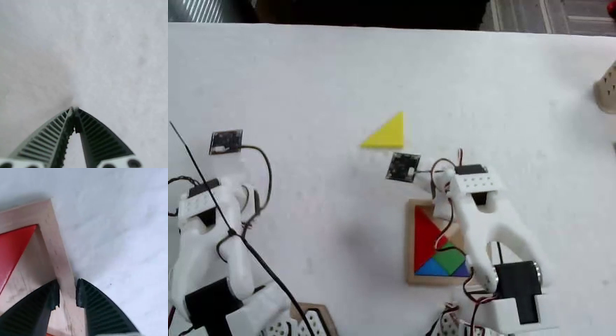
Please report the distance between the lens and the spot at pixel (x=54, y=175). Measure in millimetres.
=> 97
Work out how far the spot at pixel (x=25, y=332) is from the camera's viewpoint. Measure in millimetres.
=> 79
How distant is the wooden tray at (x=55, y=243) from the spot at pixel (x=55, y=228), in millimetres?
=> 8
